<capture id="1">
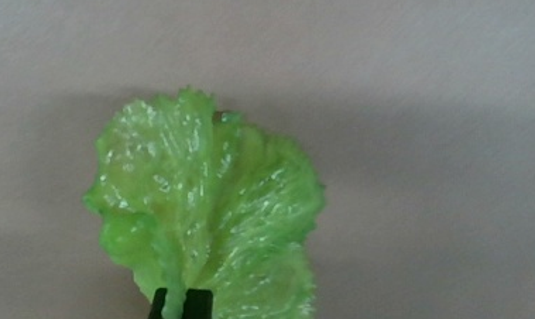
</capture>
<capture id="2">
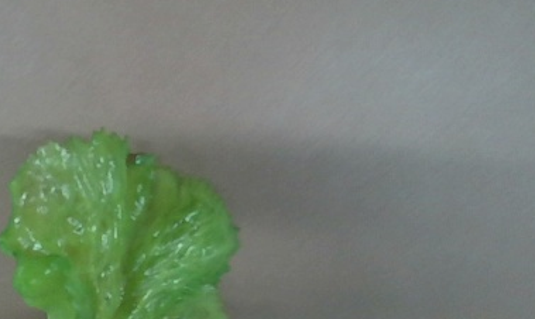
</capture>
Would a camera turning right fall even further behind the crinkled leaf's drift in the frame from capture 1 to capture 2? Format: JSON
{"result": "yes"}
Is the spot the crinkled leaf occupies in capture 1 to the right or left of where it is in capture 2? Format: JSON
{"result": "right"}
